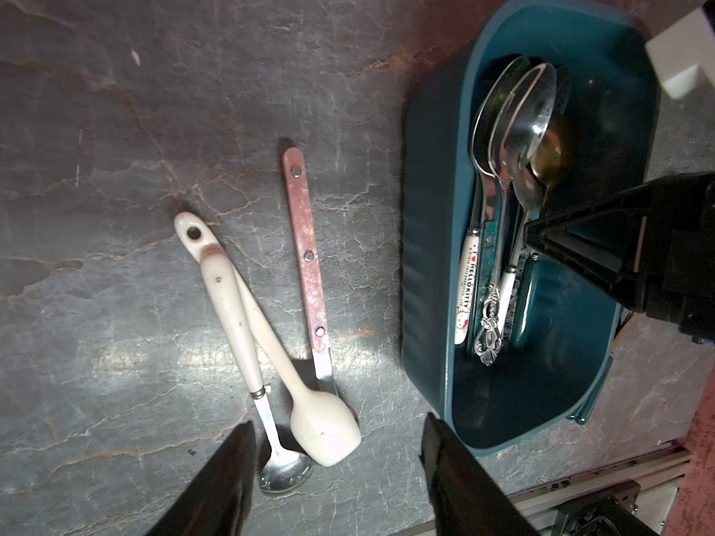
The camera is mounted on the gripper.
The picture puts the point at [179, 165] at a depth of 147 millimeters.
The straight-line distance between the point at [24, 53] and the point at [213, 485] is 172 millimeters.
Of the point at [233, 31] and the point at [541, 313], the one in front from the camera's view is the point at [233, 31].
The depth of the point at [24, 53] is 115 millimeters.
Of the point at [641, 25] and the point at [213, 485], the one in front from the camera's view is the point at [213, 485].
